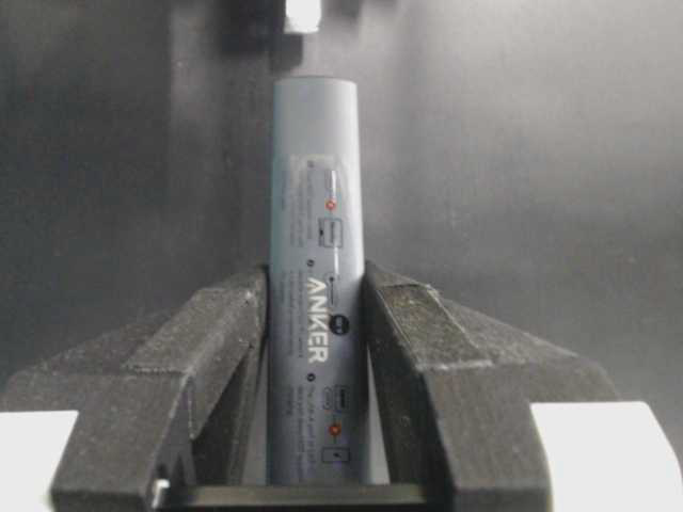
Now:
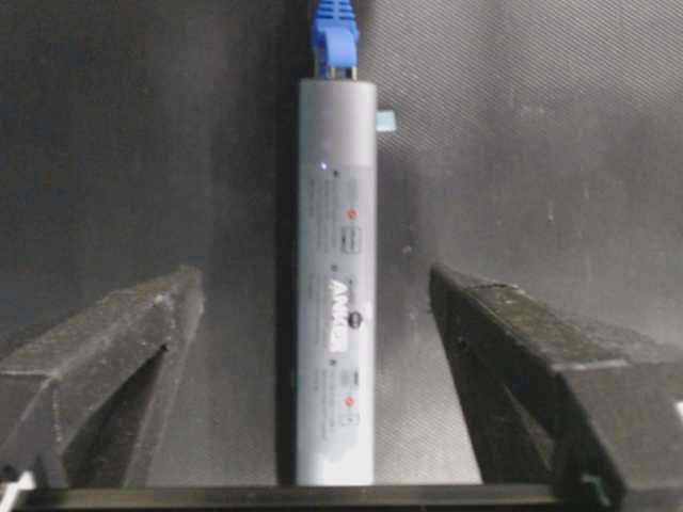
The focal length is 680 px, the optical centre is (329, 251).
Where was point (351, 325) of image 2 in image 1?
moved
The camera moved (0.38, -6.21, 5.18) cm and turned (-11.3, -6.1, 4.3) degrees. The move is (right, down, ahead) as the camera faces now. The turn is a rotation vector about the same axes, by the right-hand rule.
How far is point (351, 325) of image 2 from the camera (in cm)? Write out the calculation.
Same point in image 1: it moved, so can't triangulate
Estimated depth ≈ 19.0 cm
